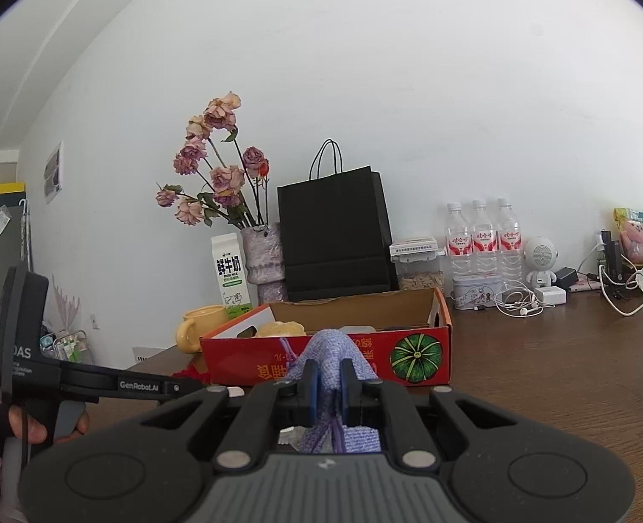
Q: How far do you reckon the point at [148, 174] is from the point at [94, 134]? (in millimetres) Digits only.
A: 646
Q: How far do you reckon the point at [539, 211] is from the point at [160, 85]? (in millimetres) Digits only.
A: 1415
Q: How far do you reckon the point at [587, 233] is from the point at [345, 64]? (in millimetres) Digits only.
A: 786
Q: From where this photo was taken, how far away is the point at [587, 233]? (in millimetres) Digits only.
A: 581
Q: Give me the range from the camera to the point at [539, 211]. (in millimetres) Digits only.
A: 630
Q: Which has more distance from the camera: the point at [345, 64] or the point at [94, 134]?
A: point at [94, 134]
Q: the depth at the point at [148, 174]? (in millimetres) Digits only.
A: 1101
